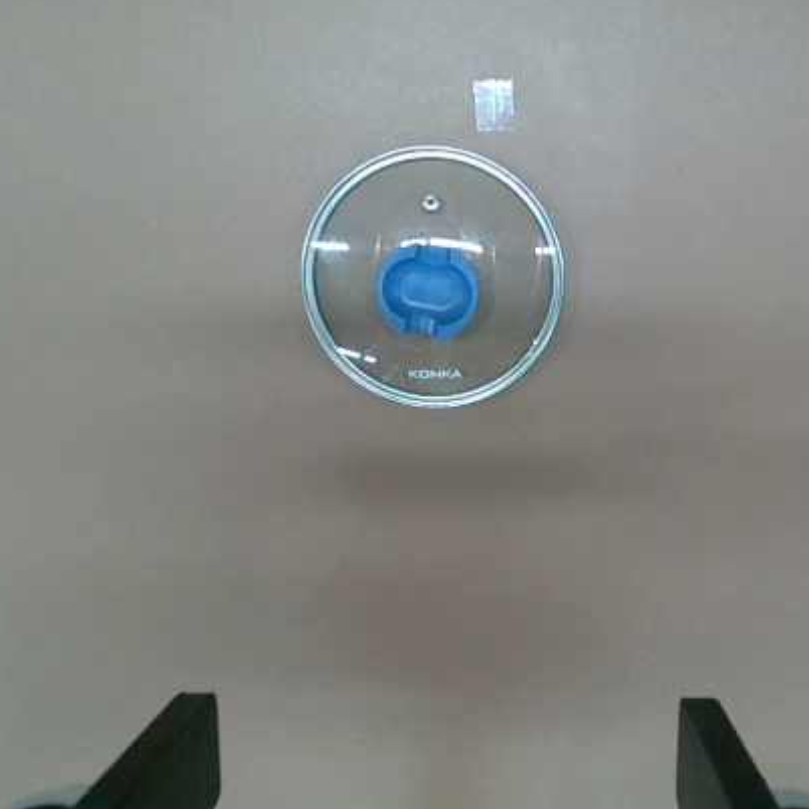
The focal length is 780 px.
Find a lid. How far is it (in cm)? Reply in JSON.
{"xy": [431, 306], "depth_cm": 48.8}
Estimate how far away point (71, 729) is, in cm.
61.6
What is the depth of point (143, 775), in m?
0.119
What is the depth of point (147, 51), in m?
0.469
